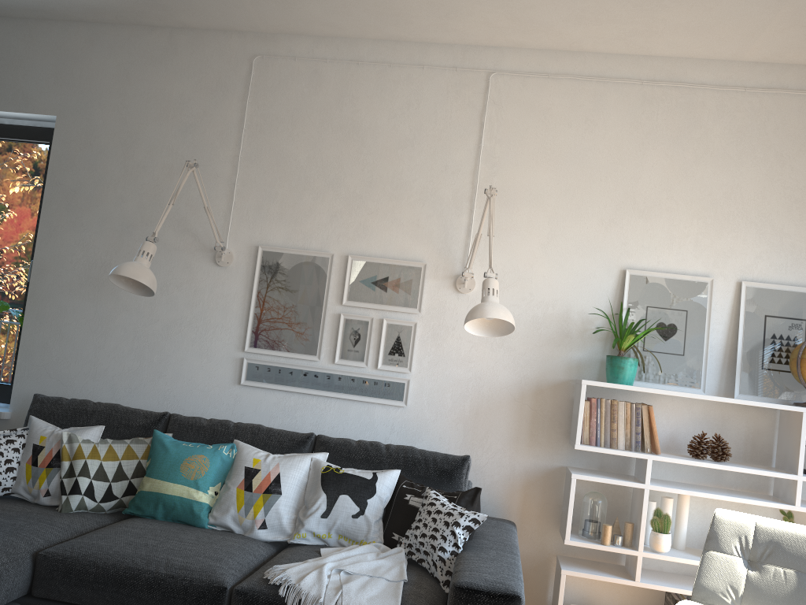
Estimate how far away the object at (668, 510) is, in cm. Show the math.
Edges: (671, 497), (672, 531)
True size ≈ 14.7 cm
Apparent size = √((672 - 671)² + (531 - 497)²) = 34 px
Focal length ≈ 700 px
Distance = focal length · true size / apparent size = 700 · 14.7 / 34 = 302.6 cm
